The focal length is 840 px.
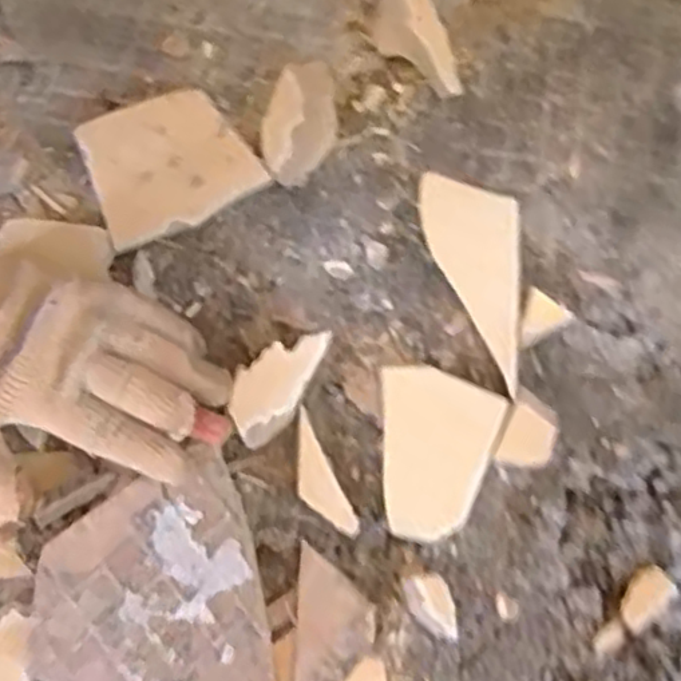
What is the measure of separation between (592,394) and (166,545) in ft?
0.843

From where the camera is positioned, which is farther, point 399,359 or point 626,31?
point 626,31

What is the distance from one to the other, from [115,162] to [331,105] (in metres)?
0.145

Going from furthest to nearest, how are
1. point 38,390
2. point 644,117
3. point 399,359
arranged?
point 644,117
point 399,359
point 38,390

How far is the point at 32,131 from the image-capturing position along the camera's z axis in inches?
21.32

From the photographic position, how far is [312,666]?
17.66 inches

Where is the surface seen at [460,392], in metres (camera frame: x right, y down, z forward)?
(0.069, 0.029, 0.489)

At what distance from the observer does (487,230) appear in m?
0.518

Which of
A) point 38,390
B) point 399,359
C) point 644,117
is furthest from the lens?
point 644,117

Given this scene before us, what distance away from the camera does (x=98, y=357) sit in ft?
1.497

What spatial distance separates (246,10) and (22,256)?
23.0 centimetres

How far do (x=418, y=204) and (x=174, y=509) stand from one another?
236 millimetres

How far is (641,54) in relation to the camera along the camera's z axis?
1.846ft

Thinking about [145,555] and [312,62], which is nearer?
[145,555]

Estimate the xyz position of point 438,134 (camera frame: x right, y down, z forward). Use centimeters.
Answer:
(6.4, -13.6, 54.1)

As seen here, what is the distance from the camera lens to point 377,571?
47.6 cm

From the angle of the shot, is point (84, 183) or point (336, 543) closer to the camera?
point (336, 543)

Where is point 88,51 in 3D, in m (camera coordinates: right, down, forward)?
(-0.173, -0.199, 0.557)

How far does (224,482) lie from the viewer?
45.8 cm

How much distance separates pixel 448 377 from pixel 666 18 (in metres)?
0.307

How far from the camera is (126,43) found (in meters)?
0.557

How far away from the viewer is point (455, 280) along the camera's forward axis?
1.683 ft

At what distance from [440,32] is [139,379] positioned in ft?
1.007
